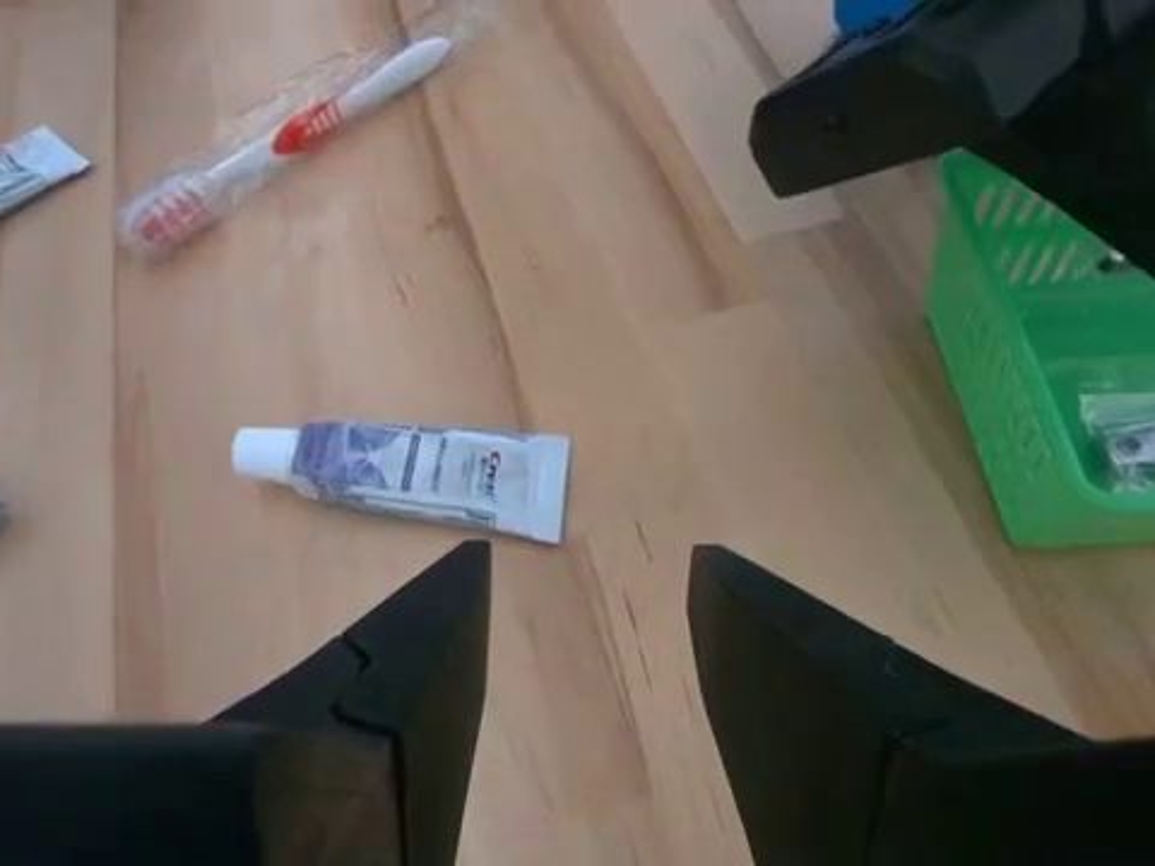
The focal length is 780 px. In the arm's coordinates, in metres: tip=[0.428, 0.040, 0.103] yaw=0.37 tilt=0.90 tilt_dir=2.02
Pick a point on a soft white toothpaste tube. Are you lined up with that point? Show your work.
Soft white toothpaste tube: at (477, 479)
Going straight down, the gripper lands at: (616, 723)
Offset right in the picture ≈ -0.037 m
Offset up in the picture ≈ 0.069 m
Picture right, in the arm's axes = (cos(yaw), sin(yaw)) = (cos(0.37), sin(0.37)) = (0.932, 0.362)
Picture up, in the arm's axes = (-sin(yaw), cos(yaw)) = (-0.362, 0.932)
Move = offset right × picture right + offset up × picture up = -0.037 × (0.932, 0.362) + 0.069 × (-0.362, 0.932) = (-0.059, 0.051) m
Target = tip + move = (0.428, 0.040) + (-0.059, 0.051) = (0.369, 0.091) m
Distance to move = √((-0.059)² + 0.051²) = 0.078 m
Lined up (within 0.02 m)? 0.078 ≥ 0.02, so no
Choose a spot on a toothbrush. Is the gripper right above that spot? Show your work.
Toothbrush: at (179, 208)
Going straight down, the gripper lands at: (616, 723)
Offset right in the picture ≈ -0.158 m
Offset up in the picture ≈ 0.190 m
Picture right, in the arm's axes = (cos(yaw), sin(yaw)) = (cos(0.37), sin(0.37)) = (0.932, 0.362)
Picture up, in the arm's axes = (-sin(yaw), cos(yaw)) = (-0.362, 0.932)
Move = offset right × picture right + offset up × picture up = -0.158 × (0.932, 0.362) + 0.190 × (-0.362, 0.932) = (-0.216, 0.120) m
Target = tip + move = (0.428, 0.040) + (-0.216, 0.120) = (0.212, 0.160) m
Distance to move = √((-0.216)² + 0.120²) = 0.247 m
Lined up (within 0.02 m)? 0.247 ≥ 0.02, so no
